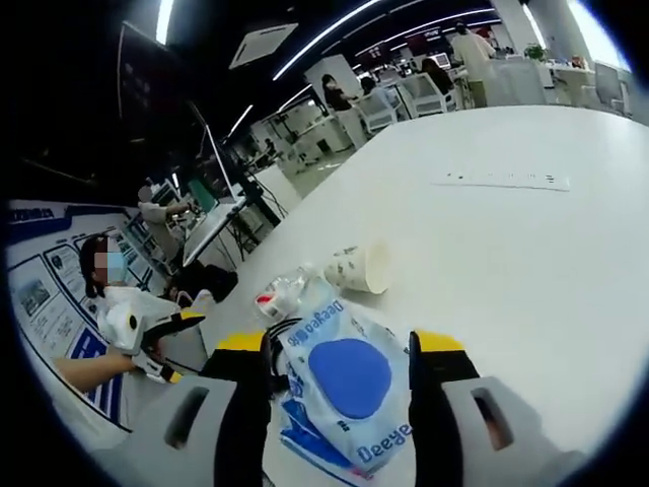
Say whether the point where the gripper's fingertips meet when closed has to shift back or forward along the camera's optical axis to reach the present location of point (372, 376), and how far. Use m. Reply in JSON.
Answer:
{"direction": "forward", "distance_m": 0.048}

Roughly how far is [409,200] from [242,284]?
0.450 m

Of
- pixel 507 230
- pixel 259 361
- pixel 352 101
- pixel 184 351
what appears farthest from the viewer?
pixel 352 101

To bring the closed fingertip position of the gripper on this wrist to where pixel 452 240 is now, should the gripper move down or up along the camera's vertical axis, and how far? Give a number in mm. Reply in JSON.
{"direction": "up", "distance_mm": 50}

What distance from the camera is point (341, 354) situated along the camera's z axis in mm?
212

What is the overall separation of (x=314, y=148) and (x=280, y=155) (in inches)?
36.39

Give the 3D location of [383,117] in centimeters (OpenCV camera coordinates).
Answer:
(65.5, -161.0, 249.8)

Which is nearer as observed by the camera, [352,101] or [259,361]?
[259,361]

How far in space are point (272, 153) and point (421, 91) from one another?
149.23 inches

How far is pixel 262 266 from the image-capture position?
1.744 feet

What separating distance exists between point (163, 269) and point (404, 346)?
437.7cm

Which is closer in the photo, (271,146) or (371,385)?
(371,385)

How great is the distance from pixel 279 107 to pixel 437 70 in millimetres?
3801

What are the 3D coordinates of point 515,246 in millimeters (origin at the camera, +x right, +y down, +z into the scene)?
(240, 12, 209)

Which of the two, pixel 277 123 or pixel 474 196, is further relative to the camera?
pixel 277 123

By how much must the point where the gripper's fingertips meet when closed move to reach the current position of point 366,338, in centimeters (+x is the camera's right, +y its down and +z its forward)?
(2.5, 6.1, 9.8)

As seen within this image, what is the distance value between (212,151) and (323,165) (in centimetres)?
367.8

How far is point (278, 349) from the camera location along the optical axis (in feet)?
0.940

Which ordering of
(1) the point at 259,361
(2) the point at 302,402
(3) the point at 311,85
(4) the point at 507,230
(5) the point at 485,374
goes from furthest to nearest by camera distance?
(3) the point at 311,85
(4) the point at 507,230
(2) the point at 302,402
(5) the point at 485,374
(1) the point at 259,361

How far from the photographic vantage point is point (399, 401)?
0.467ft

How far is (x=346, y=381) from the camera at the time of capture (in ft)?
0.582

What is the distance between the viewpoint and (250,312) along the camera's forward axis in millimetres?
405

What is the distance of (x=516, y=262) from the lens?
0.194 m

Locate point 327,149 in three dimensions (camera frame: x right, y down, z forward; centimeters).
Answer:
(-17.1, -191.4, 440.4)

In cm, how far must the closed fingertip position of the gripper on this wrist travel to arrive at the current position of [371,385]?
9.7

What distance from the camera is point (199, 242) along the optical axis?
0.520m

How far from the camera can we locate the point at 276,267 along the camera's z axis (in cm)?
49.1
